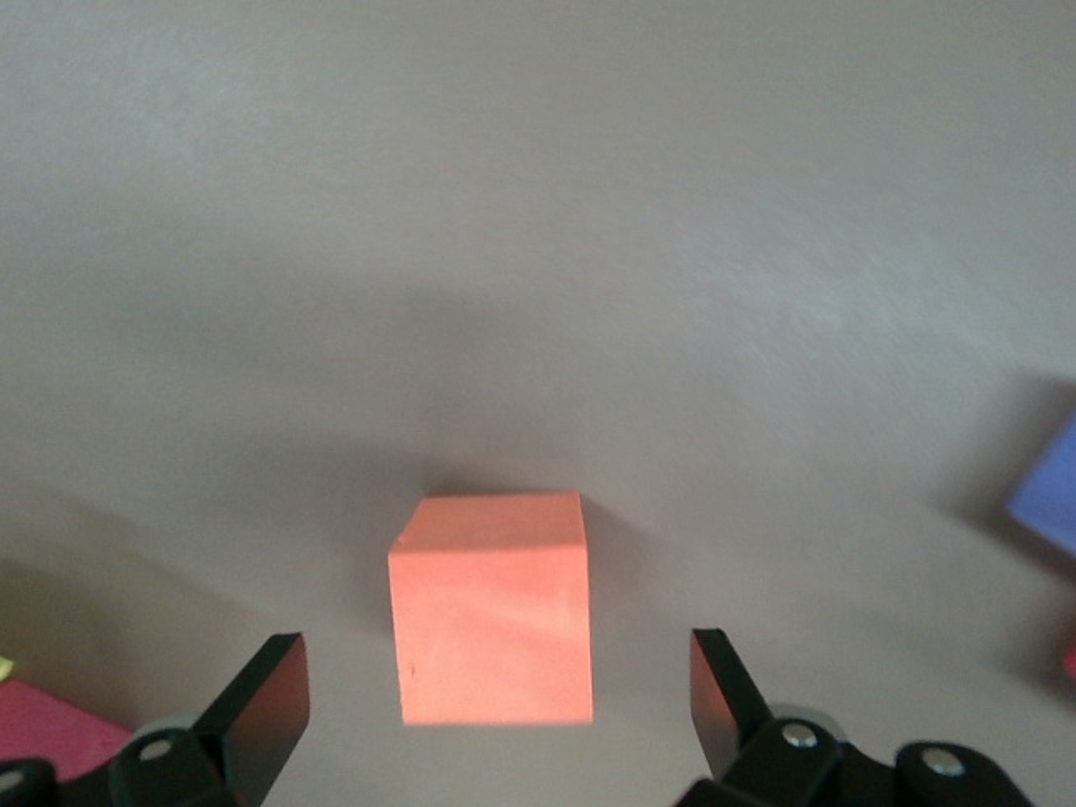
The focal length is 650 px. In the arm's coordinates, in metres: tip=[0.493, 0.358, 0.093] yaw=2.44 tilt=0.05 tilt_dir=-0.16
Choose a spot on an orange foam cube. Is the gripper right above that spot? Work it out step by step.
Orange foam cube: at (493, 606)
Where the gripper would land: (511, 579)
Offset right in the picture ≈ -0.006 m
Offset up in the picture ≈ -0.009 m
Picture right, in the arm's axes = (cos(yaw), sin(yaw)) = (cos(2.44), sin(2.44)) = (-0.764, 0.645)
Picture up, in the arm's axes = (-sin(yaw), cos(yaw)) = (-0.645, -0.764)
Move = offset right · picture right + offset up · picture up = -0.006 · (-0.764, 0.645) + (-0.009) · (-0.645, -0.764) = (0.010, 0.003) m
New position = tip + move = (0.493, 0.358) + (0.010, 0.003) = (0.503, 0.361) m
Length of the move = √(0.010² + 0.003²) = 0.010 m
Lined up (within 0.02 m)? 0.010 < 0.02, so yes
